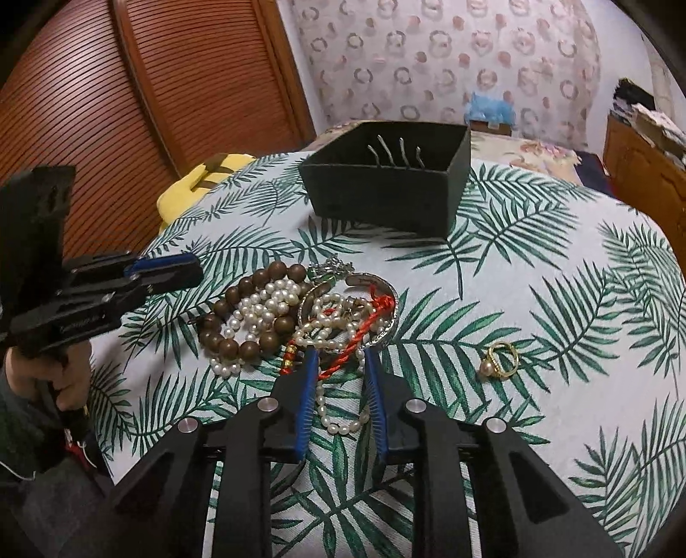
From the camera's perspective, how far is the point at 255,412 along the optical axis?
7.3cm

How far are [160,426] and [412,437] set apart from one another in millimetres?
172

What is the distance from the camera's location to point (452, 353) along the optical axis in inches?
5.21

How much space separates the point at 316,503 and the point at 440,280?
15.1cm

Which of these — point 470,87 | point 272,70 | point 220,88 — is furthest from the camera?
point 470,87

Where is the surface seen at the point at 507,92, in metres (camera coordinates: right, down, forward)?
(1.162, -1.383, 1.176)

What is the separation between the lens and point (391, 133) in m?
0.26

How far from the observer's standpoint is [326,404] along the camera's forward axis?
0.13m

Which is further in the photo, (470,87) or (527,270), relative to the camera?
(470,87)

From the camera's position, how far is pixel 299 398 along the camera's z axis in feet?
0.28

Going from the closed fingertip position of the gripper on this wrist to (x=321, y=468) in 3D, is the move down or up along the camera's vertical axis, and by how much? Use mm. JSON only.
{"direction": "down", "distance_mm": 51}

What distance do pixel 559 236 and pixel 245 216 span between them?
12.81 inches

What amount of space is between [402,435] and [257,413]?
4.4cm

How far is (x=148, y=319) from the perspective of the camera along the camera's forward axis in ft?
0.70

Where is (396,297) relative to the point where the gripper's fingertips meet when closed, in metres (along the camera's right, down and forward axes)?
(0.031, -0.032, 0.025)

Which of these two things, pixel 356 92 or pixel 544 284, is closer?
pixel 544 284

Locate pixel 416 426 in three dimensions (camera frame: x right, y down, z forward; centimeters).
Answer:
(2.2, 4.1, 7.0)

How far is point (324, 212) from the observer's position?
9.38 inches

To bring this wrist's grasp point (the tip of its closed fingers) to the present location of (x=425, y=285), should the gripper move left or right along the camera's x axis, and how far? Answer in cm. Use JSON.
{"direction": "right", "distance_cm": 5.4}

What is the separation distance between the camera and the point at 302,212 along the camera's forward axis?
0.864 feet

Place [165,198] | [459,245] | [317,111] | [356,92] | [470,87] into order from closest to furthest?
1. [459,245]
2. [165,198]
3. [470,87]
4. [356,92]
5. [317,111]

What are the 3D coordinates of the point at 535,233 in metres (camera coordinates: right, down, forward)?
(0.160, -0.046, 0.171)

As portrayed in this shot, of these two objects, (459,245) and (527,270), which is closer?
(527,270)

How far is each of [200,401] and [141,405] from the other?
68mm

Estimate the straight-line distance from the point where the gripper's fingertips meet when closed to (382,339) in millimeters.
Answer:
25

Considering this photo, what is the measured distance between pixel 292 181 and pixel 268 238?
0.12 m

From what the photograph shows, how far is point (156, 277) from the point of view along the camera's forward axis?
14.0cm
